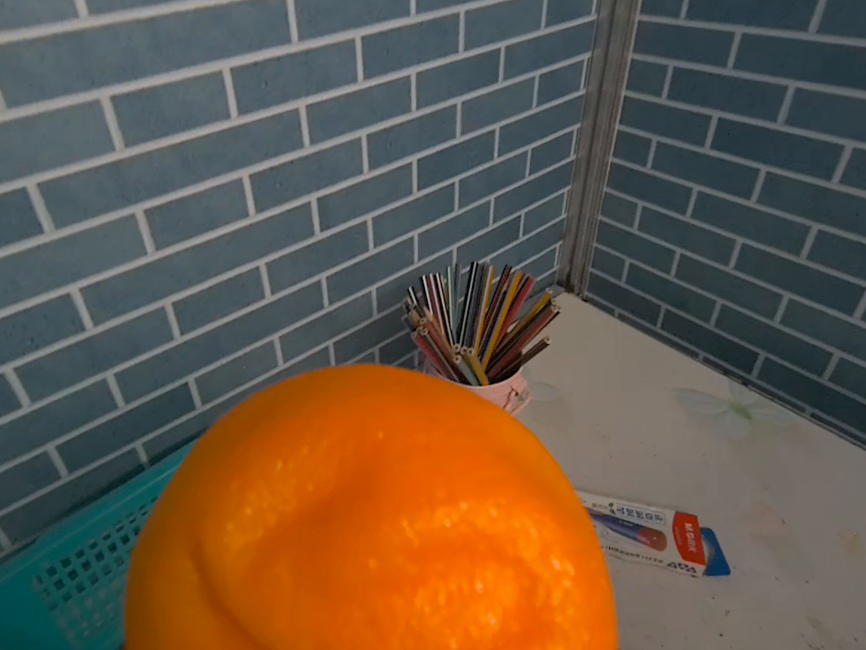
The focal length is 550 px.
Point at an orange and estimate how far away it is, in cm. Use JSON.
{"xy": [371, 590], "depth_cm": 6.2}
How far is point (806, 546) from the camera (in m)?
0.48
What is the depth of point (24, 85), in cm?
34.8
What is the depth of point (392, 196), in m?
0.58
